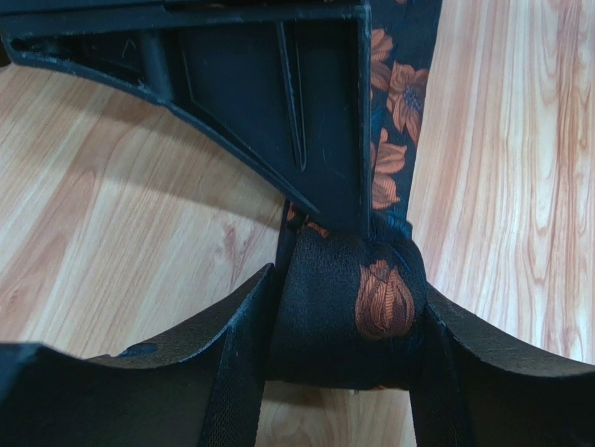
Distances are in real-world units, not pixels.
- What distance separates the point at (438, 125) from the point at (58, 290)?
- 0.172 meters
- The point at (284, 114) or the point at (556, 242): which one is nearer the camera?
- the point at (284, 114)
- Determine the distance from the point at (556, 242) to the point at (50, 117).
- 0.224 meters
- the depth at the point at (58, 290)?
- 0.147 meters
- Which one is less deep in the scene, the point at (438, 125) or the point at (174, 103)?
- the point at (174, 103)
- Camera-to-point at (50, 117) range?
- 0.169 meters
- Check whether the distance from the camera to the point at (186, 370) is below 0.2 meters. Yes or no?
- yes
